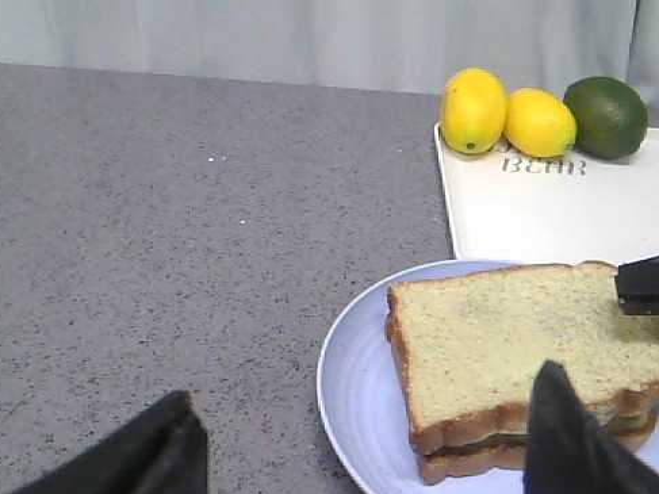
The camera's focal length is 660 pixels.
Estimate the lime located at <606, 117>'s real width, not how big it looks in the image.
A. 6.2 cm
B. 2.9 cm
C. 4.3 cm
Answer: A
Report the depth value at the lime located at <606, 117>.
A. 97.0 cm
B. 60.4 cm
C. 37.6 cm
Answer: B
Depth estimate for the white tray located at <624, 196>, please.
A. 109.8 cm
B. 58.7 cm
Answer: B
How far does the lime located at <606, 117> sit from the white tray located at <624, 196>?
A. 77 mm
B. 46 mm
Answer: A
